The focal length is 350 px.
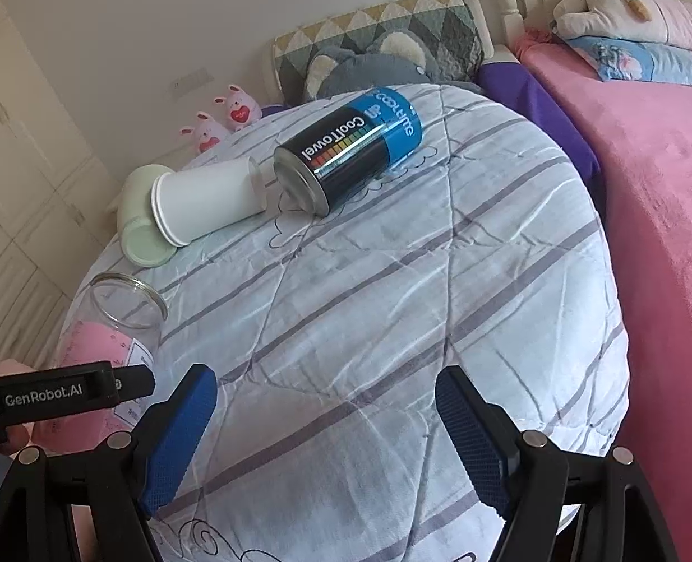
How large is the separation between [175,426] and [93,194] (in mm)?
2242

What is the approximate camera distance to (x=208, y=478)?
146mm

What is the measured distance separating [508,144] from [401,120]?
0.304 ft

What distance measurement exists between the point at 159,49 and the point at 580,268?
1.704 m

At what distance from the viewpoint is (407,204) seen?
0.776 ft

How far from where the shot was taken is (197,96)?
1.316m

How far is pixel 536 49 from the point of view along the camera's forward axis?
772 mm

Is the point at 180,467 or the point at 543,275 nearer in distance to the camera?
the point at 180,467

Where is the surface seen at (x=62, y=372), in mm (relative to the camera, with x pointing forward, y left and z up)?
(100, 113, -37)

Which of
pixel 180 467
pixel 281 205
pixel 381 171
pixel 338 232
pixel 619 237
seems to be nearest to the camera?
pixel 180 467

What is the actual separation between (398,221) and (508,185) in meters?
0.084

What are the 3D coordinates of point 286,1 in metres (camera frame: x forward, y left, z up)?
(0.934, 0.196, 1.011)

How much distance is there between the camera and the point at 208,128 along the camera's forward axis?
30.98 inches

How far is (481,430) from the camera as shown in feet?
0.260

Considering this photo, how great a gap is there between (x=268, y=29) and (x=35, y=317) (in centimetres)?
181.6

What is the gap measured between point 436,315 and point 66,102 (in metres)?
2.334

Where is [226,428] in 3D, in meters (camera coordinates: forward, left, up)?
(0.163, 0.062, -0.078)

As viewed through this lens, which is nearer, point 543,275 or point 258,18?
point 543,275

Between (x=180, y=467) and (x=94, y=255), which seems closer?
(x=180, y=467)

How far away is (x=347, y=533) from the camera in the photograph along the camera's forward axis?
0.115 m

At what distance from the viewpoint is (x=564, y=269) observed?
0.531 feet

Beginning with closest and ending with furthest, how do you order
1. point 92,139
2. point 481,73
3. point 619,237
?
point 619,237
point 481,73
point 92,139

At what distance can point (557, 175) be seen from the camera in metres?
0.210
